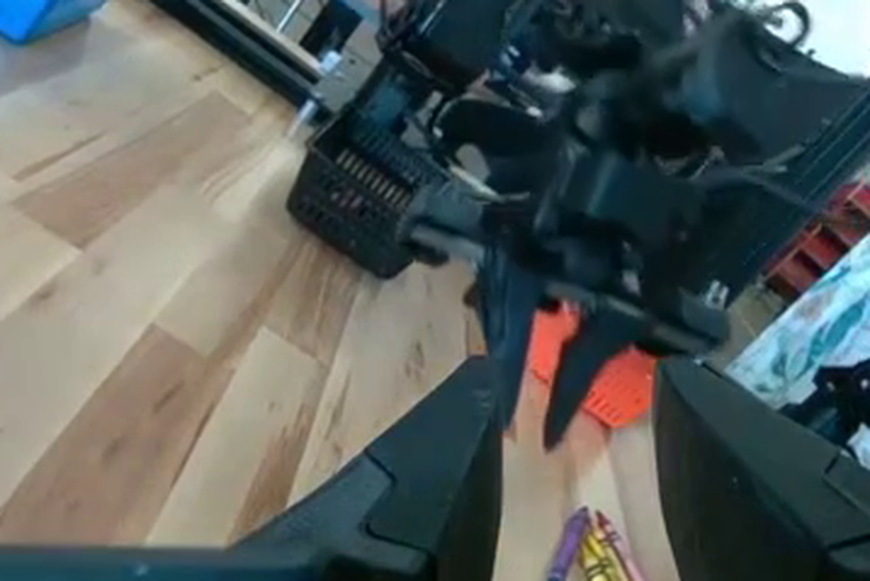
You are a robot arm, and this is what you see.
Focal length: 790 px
1. From the black basket at (341,176), is the gripper toward the right or left edge of the image? Answer in JSON.
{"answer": "right"}
2. To bring the red crayon at (603,523) to the black basket at (341,176), should the robot move it toward the left or the right side of the image? Answer in JSON.
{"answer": "left"}
3. If the black basket at (341,176) were slid to the red crayon at (603,523), which way would it move in the image, down or up? Answer in JSON.
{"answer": "down"}
